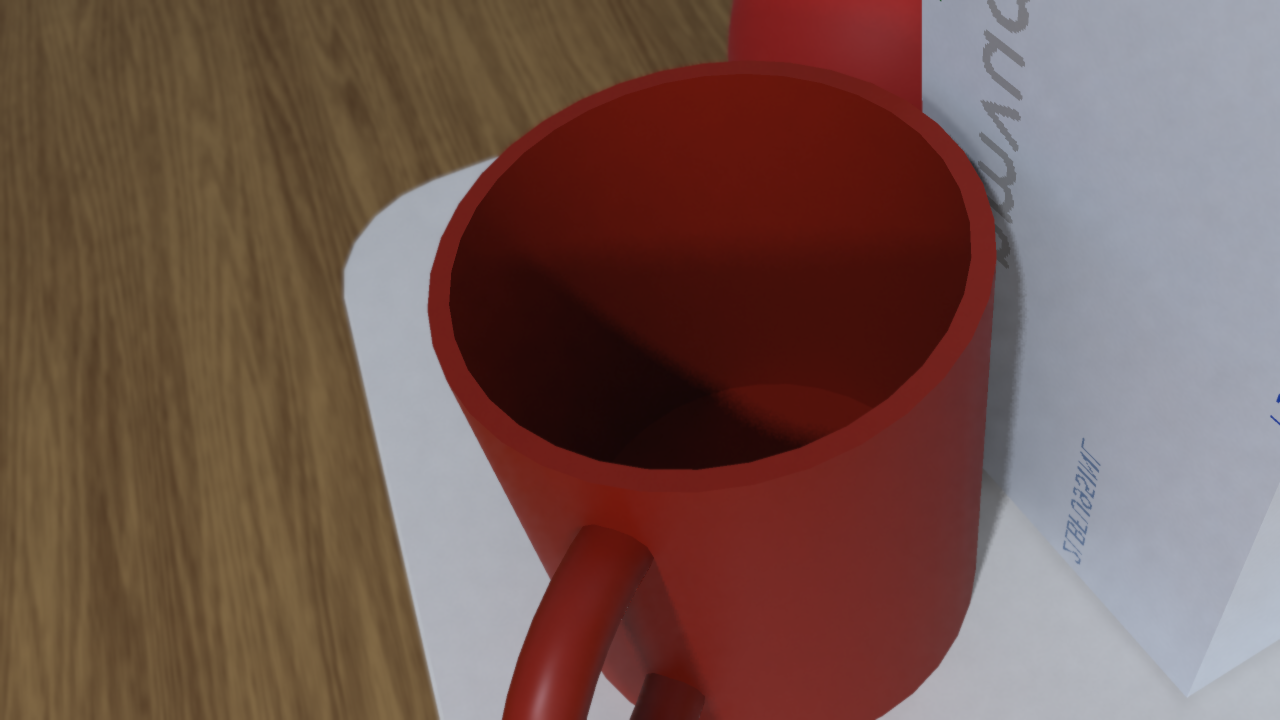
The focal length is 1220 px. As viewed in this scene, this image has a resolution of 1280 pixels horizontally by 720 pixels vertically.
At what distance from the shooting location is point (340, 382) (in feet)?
2.27

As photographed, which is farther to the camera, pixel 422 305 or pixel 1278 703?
pixel 422 305

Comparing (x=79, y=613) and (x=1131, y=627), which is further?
(x=79, y=613)

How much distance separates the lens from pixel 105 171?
850 mm

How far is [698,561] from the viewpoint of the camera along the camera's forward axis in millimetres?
151

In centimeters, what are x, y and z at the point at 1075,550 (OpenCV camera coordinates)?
(7.3, 3.2, 20.4)

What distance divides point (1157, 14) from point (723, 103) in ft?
0.24

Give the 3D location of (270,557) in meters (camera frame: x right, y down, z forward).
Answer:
(-0.190, 0.102, 0.628)

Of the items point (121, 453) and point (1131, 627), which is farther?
point (121, 453)

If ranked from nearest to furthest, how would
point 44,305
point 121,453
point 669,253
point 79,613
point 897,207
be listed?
point 897,207, point 669,253, point 79,613, point 121,453, point 44,305

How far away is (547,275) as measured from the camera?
19.4 cm

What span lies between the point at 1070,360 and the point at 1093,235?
0.03m

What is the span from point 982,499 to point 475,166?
5.89 inches

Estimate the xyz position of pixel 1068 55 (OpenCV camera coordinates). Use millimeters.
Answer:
(49, -35, 139)

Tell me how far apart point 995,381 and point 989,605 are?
3.9cm

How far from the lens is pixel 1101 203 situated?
148mm

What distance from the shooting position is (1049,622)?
205 millimetres

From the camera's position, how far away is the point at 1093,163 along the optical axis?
0.14 metres

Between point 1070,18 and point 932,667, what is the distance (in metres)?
0.11

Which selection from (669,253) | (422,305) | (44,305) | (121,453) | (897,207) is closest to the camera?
(897,207)

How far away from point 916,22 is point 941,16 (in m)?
0.06

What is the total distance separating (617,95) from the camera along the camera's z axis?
181mm

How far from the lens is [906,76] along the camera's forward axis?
223mm
